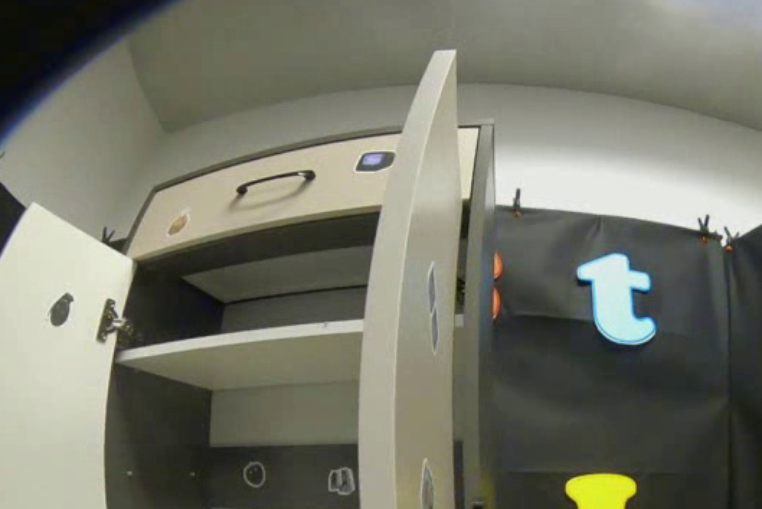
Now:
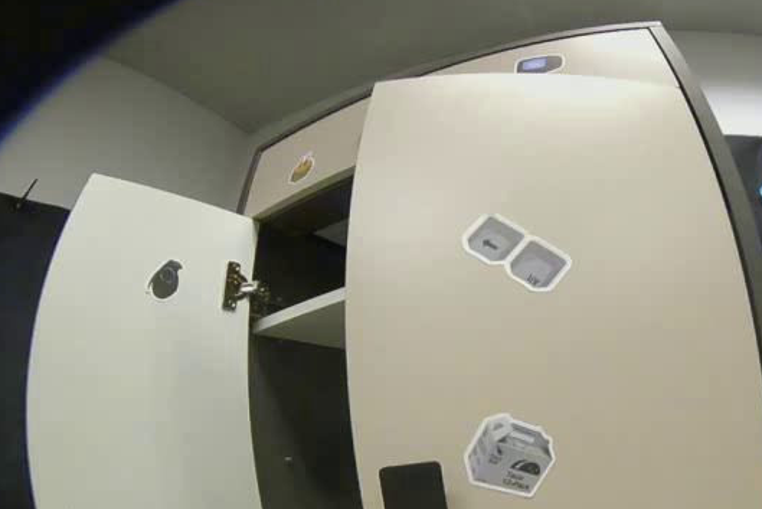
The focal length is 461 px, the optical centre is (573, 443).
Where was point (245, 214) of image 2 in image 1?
[128, 254]
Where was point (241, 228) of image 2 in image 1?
[122, 268]
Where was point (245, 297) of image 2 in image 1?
[114, 331]
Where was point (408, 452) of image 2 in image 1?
moved
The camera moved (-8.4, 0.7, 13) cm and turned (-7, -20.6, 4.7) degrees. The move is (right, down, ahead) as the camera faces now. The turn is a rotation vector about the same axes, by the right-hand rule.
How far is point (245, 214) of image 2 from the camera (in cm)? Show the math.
Match in image 1: (128, 254)
Lens distortion: too large to triangulate
Depth ≈ 37.8 cm
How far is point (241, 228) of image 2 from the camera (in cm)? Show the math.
Match in image 1: (122, 268)
Lens distortion: too large to triangulate
Depth ≈ 36.3 cm
